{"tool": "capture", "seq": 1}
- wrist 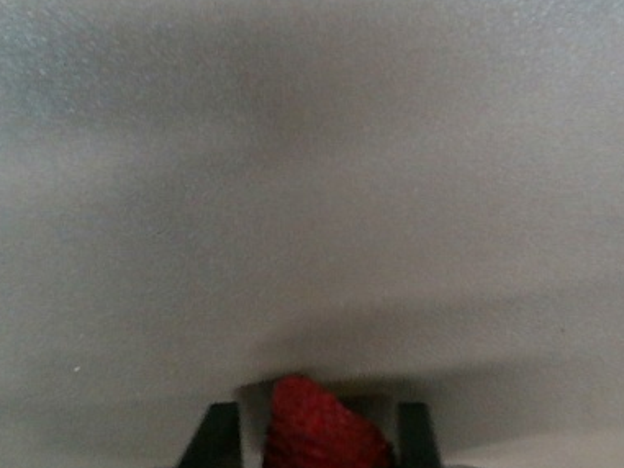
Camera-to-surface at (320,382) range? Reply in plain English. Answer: The scene depth at the surface at (320,382) is 15.8cm.
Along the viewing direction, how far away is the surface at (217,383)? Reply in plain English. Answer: The camera is separated from the surface at (217,383) by 16.0cm.
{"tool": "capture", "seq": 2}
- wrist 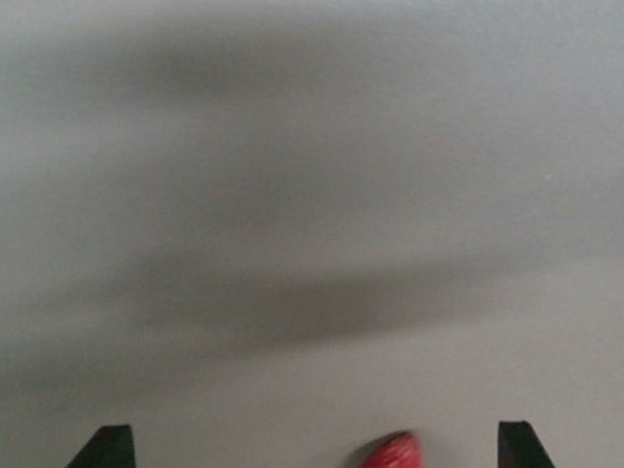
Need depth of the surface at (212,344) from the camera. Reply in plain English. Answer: Seen from the camera, the surface at (212,344) lies at a depth of 27.4cm.
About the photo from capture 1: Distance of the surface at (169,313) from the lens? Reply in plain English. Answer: The surface at (169,313) appears at a camera distance of 15.3cm.
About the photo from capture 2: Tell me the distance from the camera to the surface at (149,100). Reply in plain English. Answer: The surface at (149,100) appears at a camera distance of 23.6cm.
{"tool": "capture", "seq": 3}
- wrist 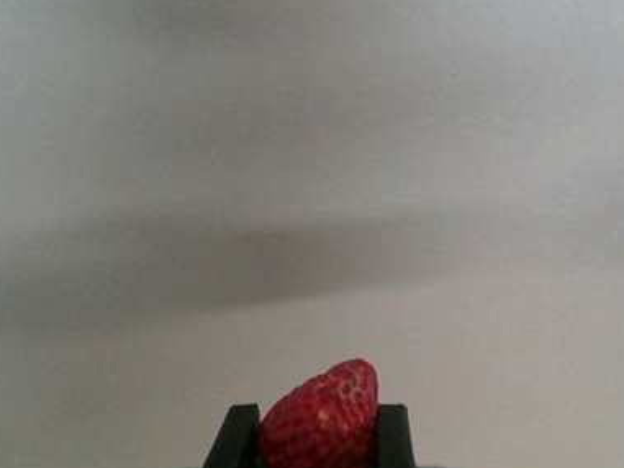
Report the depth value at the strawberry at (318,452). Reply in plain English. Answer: The range from the camera to the strawberry at (318,452) is 14.2cm.
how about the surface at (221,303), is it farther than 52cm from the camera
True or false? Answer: false
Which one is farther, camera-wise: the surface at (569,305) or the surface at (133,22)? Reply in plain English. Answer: Between the surface at (569,305) and the surface at (133,22), the greater distance from the camera belongs to the surface at (569,305).
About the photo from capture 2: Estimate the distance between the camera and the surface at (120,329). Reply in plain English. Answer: Along the camera's viewing axis, the surface at (120,329) is 27.2cm out.
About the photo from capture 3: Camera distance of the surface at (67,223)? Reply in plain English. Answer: Seen from the camera, the surface at (67,223) lies at a depth of 27.2cm.
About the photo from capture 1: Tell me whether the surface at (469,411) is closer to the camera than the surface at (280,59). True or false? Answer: false
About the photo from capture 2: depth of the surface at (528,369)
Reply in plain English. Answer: The camera sees the surface at (528,369) at a depth of 27.5cm.
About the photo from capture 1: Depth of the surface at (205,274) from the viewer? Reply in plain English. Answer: The distance between the camera and the surface at (205,274) comes out to 14.9cm.
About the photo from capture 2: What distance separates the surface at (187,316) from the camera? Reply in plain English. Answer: From where the picture was taken, the surface at (187,316) is about 26.9cm away.
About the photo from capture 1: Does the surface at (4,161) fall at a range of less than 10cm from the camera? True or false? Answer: false
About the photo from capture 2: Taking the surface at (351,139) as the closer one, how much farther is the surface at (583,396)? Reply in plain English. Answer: Behind the surface at (351,139), at a greater camera distance, sits the surface at (583,396), by 4.0cm.
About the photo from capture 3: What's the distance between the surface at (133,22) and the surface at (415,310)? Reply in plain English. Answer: The direct distance between the surface at (133,22) and the surface at (415,310) works out to 16.5cm.
